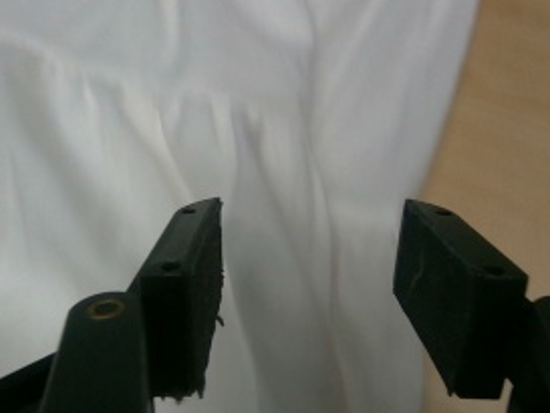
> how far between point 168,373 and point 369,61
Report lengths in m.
Roughly 0.190 m
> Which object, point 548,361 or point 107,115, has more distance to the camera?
Point 107,115
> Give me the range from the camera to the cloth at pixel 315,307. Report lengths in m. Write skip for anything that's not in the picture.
Roughly 0.162 m
